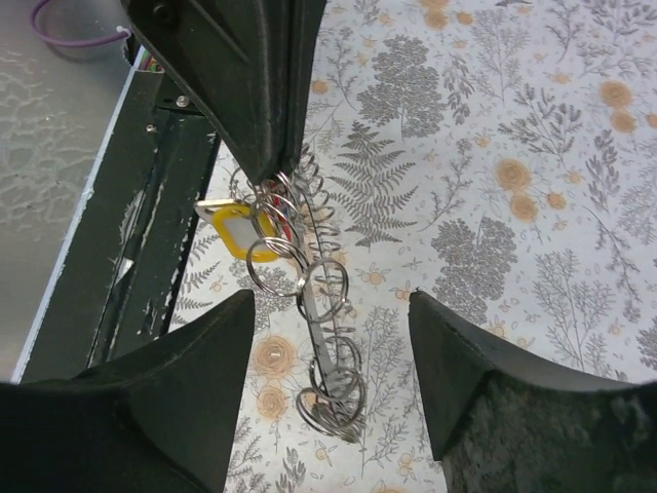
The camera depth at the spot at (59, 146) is 18.1 inches.
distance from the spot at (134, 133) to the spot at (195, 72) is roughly 15.2 inches
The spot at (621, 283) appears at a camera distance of 16.2 inches.
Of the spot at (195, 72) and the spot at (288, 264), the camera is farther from the spot at (288, 264).
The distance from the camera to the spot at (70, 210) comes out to 17.1 inches.
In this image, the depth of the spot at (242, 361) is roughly 5.3 inches.
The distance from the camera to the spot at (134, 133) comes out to 18.3 inches.
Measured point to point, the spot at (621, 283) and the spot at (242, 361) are 16.9 inches apart.
